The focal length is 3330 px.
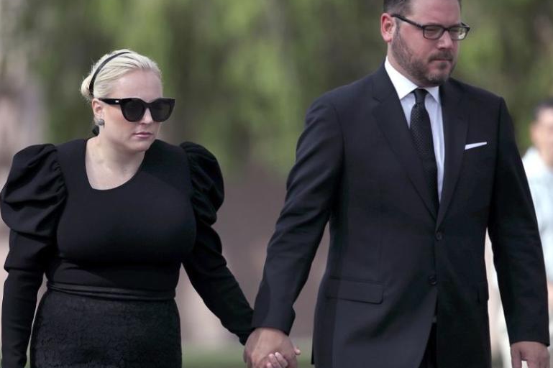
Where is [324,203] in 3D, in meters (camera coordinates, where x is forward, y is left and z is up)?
(12.15, -0.18, -0.07)

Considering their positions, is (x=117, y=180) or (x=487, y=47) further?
(x=487, y=47)

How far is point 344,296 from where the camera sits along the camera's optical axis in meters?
12.2

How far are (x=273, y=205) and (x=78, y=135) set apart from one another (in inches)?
1077

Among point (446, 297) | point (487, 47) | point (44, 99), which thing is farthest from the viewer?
point (44, 99)

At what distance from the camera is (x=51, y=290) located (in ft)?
41.0

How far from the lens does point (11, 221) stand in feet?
40.9

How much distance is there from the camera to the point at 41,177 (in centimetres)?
1250

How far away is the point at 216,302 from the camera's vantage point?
13.1m

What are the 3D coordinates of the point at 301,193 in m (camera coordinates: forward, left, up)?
(12.14, -0.09, -0.04)

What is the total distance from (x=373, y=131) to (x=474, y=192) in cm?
43

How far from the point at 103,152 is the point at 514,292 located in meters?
1.64

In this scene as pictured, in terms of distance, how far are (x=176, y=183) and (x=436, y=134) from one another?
109cm

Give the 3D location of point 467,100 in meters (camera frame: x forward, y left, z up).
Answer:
(12.52, -0.72, 0.31)

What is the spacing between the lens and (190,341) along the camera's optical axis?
68062mm

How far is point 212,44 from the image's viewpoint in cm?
3806

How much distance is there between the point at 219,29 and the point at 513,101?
3.79m

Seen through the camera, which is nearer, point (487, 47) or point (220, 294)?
point (220, 294)

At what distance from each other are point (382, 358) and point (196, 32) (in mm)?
26449

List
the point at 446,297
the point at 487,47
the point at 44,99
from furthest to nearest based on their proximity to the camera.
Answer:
the point at 44,99 → the point at 487,47 → the point at 446,297

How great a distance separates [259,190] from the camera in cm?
6931

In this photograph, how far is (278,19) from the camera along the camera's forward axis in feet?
123
